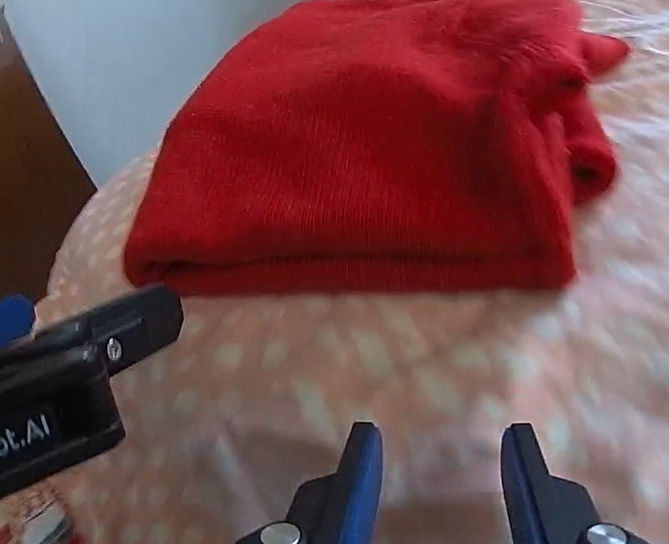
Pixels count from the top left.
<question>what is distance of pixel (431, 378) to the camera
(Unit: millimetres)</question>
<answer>143 mm</answer>
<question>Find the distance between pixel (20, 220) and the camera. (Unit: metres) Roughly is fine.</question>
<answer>1.39 m</answer>
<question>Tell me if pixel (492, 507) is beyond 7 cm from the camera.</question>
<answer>Yep</answer>
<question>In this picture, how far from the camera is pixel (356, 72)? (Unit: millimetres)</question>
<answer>190 mm</answer>
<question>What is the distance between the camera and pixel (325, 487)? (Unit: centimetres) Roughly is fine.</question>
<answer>9 cm</answer>
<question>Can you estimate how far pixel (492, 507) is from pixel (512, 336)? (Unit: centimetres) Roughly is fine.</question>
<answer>5 cm</answer>
